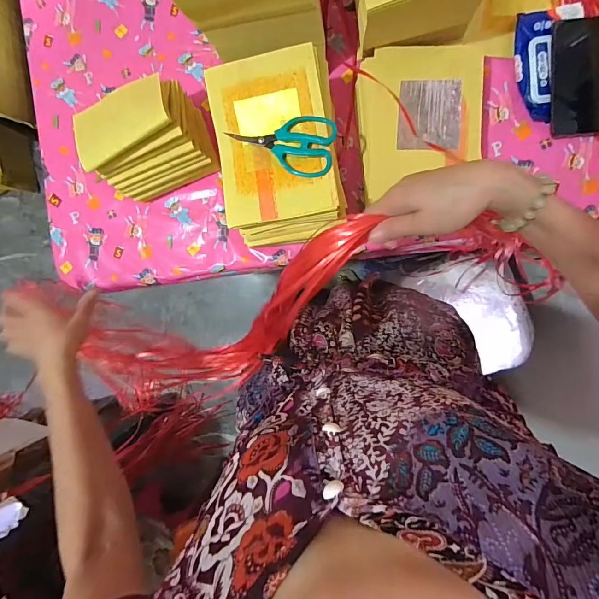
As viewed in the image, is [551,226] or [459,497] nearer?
[459,497]

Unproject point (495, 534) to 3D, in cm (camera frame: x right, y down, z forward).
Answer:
(9.4, 11.1, 18.6)

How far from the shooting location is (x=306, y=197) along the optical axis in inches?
19.49

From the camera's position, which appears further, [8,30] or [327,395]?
[8,30]

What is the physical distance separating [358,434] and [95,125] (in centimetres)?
56.4

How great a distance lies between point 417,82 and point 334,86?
0.141 meters

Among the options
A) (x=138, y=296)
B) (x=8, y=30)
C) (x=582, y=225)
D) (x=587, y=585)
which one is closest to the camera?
(x=587, y=585)

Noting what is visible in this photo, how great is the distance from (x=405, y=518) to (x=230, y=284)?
1274 mm

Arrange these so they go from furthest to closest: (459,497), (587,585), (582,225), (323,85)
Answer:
1. (323,85)
2. (582,225)
3. (459,497)
4. (587,585)

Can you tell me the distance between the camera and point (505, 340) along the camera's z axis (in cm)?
80.4

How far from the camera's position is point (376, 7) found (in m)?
0.417

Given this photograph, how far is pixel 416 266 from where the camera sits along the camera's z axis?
0.801 meters

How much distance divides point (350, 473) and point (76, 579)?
29.4cm

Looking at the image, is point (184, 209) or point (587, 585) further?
point (184, 209)

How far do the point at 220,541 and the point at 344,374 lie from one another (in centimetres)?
16.8

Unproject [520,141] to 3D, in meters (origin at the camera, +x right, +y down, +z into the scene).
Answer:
(0.356, -0.257, 0.567)

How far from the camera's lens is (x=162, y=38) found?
623mm

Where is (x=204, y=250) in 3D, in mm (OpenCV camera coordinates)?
(-168, -90, 653)

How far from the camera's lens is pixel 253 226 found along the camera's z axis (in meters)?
0.516

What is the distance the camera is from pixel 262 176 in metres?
0.507

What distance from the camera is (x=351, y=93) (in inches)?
23.36

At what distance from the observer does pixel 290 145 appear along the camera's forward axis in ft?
1.636

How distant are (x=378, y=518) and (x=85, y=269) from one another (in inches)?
26.35
